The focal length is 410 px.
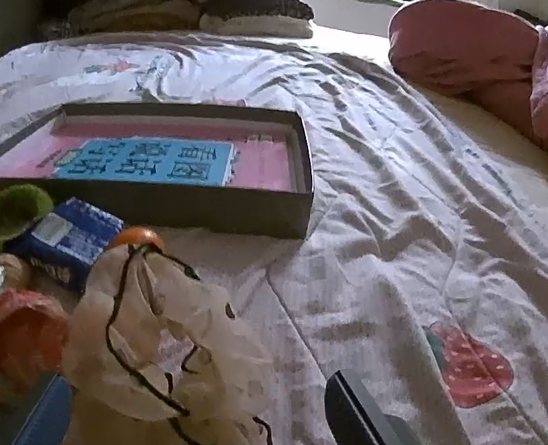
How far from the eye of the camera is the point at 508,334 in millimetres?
238

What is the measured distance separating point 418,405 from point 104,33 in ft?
4.771

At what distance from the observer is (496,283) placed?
284mm

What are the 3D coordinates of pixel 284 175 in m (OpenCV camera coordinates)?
(0.010, -0.044, 0.385)

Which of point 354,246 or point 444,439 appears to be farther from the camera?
point 354,246

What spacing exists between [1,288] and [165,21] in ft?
4.358

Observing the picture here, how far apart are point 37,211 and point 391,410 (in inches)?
10.54

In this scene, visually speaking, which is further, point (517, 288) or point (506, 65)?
point (506, 65)

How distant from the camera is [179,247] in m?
0.278

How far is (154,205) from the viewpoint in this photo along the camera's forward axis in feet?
0.963

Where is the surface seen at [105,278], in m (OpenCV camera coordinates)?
(-0.070, 0.023, 0.159)

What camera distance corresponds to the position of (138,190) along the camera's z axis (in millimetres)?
288

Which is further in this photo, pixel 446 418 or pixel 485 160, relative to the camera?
pixel 485 160

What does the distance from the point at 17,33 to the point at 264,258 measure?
1377 millimetres

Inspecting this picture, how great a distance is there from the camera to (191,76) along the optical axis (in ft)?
2.284

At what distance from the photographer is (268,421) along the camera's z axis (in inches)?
6.87

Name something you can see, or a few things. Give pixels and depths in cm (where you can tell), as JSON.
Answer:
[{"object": "strawberry-print bedsheet", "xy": [406, 269], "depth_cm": 28.7}, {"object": "crumpled translucent bag", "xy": [166, 349]}]

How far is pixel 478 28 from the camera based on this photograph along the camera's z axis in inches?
31.33
